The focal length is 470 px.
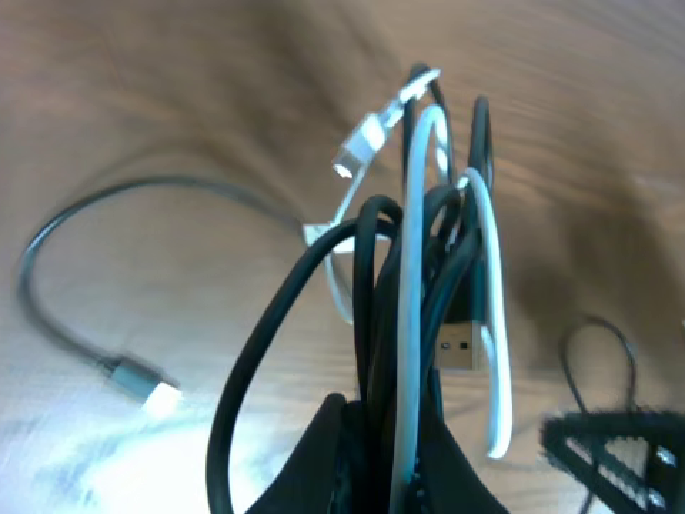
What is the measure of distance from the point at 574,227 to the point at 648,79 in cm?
20.3

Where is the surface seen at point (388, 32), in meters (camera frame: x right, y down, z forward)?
(0.038, -0.180, 0.368)

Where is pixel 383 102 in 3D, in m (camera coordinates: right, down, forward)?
(0.033, -0.122, 0.363)

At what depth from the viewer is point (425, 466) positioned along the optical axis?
6.4cm

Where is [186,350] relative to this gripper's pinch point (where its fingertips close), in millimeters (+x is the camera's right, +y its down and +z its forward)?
(-107, 26, 212)

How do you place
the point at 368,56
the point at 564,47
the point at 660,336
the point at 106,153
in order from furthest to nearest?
the point at 660,336
the point at 564,47
the point at 368,56
the point at 106,153

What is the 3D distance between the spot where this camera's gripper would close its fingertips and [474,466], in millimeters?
333

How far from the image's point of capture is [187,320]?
0.308 metres

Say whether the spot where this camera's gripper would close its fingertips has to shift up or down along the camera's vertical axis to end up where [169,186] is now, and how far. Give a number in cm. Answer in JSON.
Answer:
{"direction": "up", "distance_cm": 7.9}

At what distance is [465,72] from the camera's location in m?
0.392

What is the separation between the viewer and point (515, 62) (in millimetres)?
412

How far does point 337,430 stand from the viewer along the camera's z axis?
76mm

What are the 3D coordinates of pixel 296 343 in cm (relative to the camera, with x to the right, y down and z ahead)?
(-3.2, 6.1, 33.2)

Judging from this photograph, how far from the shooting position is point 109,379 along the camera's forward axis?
11.47 inches

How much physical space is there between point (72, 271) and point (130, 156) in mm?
79

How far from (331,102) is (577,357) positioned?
1.054ft

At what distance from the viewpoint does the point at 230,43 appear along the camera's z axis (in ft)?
1.067

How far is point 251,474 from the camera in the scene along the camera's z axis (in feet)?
1.043

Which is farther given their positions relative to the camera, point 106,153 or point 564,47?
point 564,47

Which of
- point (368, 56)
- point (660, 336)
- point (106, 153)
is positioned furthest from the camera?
point (660, 336)

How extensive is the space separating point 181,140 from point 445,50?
0.749 ft

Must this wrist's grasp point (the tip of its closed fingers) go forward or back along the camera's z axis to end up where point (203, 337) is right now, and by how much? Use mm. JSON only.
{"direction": "forward", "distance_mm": 216}

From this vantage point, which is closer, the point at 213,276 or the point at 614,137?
the point at 213,276

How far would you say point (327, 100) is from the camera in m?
0.348

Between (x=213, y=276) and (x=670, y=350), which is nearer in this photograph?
(x=213, y=276)

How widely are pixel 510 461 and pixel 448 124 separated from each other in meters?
0.293

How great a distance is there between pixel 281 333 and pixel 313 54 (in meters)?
0.205
